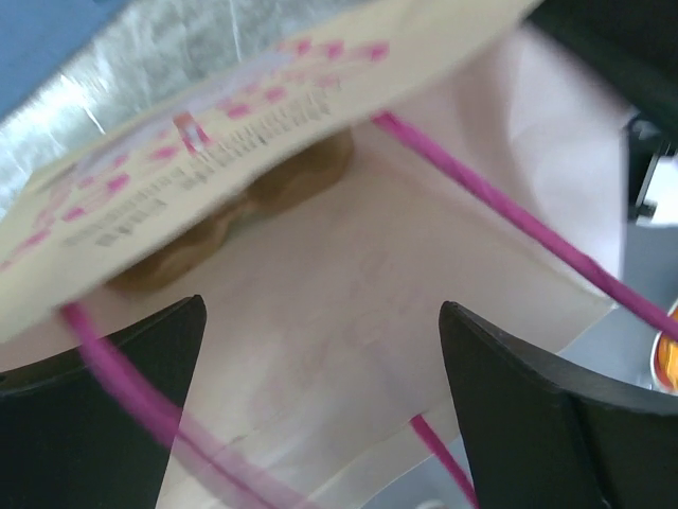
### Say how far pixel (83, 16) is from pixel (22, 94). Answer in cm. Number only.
7.3

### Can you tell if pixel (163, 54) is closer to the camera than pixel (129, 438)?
Nope

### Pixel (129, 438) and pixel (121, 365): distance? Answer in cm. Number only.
1.9

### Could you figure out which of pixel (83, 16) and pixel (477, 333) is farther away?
pixel (83, 16)

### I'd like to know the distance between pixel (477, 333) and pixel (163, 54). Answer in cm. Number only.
33.5

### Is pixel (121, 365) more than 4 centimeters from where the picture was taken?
Yep

